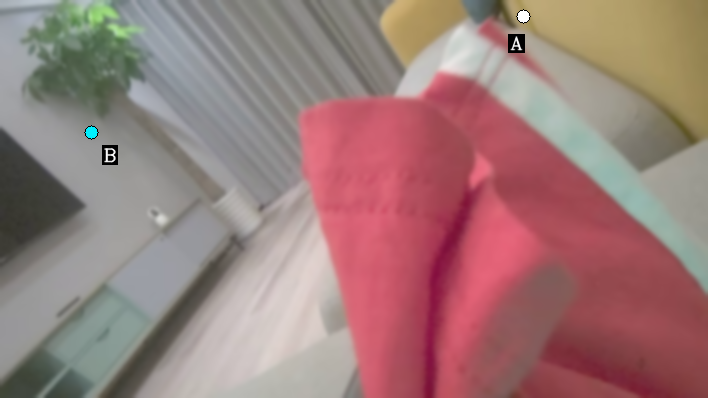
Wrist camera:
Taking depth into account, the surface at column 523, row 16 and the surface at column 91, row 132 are 3.09 meters apart.
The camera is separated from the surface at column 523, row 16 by 1.39 meters.
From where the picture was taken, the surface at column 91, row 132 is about 3.34 meters away.
